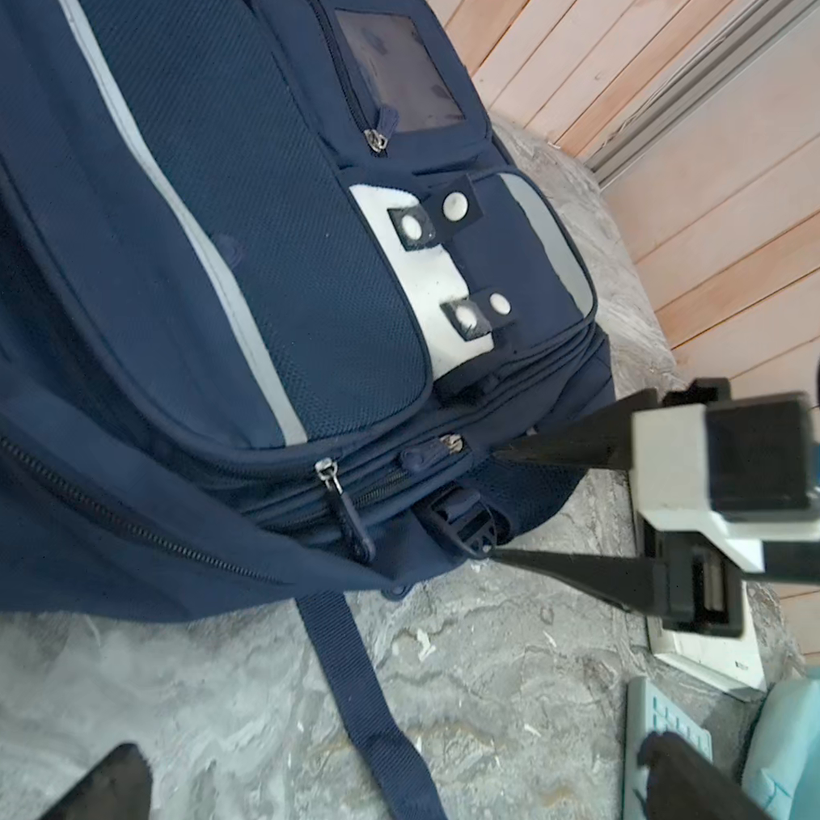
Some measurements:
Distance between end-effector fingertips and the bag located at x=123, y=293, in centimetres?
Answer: The gap from the gripper tips to the bag is around 15.8 cm.
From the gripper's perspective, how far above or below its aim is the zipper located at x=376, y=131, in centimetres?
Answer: In the wrist view, the vertical jog that puts the tool tip in line with the zipper located at x=376, y=131 is 10.3 cm up.
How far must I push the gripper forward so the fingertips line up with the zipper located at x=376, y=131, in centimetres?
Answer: Along the gripper's pointing direction, the zipper located at x=376, y=131 lies ahead of the fingertips by 29.6 cm.
